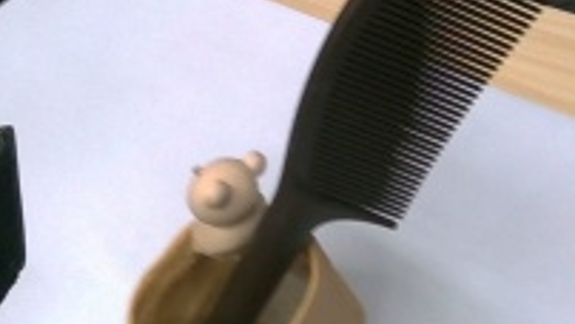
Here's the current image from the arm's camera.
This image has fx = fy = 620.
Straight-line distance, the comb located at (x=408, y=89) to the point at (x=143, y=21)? 32.7 cm
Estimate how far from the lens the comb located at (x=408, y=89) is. 19.6 cm
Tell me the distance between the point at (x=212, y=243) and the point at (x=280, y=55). 20.1 cm
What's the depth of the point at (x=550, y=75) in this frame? 38.1 cm
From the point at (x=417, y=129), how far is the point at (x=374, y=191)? 2.8 cm
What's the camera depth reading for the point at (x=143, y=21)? 47.3 cm
